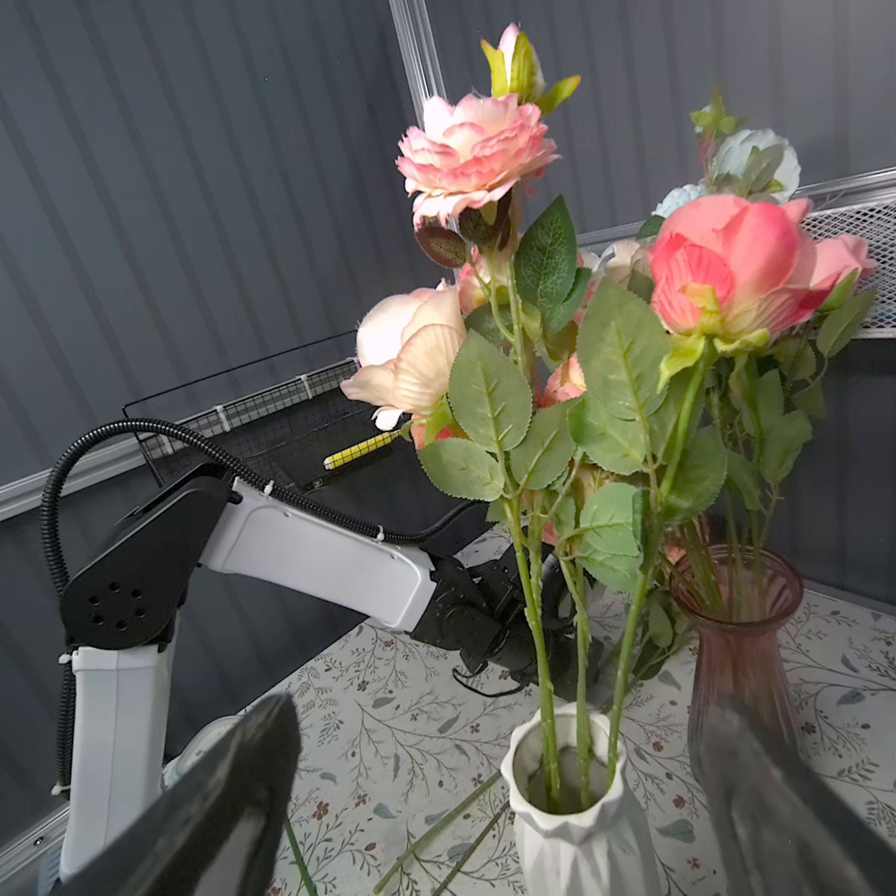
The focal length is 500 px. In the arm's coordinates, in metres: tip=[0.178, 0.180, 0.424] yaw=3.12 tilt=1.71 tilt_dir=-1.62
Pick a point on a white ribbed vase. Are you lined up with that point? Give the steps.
White ribbed vase: at (573, 839)
Going straight down, the gripper lands: below the picture
Error right in the picture ≈ -0.002 m
Error up in the picture ≈ 0.107 m
Picture right, in the arm's axes = (cos(yaw), sin(yaw)) = (cos(3.12), sin(3.12)) = (-1.000, 0.022)
Picture up, in the arm's axes = (-sin(yaw), cos(yaw)) = (-0.022, -1.000)
Move = error right × picture right + error up × picture up = -0.002 × (-1.000, 0.022) + 0.107 × (-0.022, -1.000) = (0.000, -0.107) m
New position = tip + move = (0.178, 0.180) + (0.000, -0.107) = (0.178, 0.073) m
Distance to move = √(0.000² + (-0.107)²) = 0.107 m
Lined up (within 0.02 m)? 0.107 ≥ 0.02, so no
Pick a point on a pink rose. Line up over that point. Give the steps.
Pink rose: at (732, 267)
Going straight down, the gripper lands: below the picture
Error right in the picture ≈ 0.114 m
Error up in the picture ≈ 0.148 m
Picture right, in the arm's axes = (cos(yaw), sin(yaw)) = (cos(3.12), sin(3.12)) = (-1.000, 0.022)
Picture up, in the arm's axes = (-sin(yaw), cos(yaw)) = (-0.022, -1.000)
Move = error right × picture right + error up × picture up = 0.114 × (-1.000, 0.022) + 0.148 × (-0.022, -1.000) = (-0.117, -0.145) m
New position = tip + move = (0.178, 0.180) + (-0.117, -0.145) = (0.061, 0.035) m
Distance to move = √((-0.117)² + (-0.145)²) = 0.186 m
Lined up to begin with (within 0.02 m)? 0.186 ≥ 0.02, so no
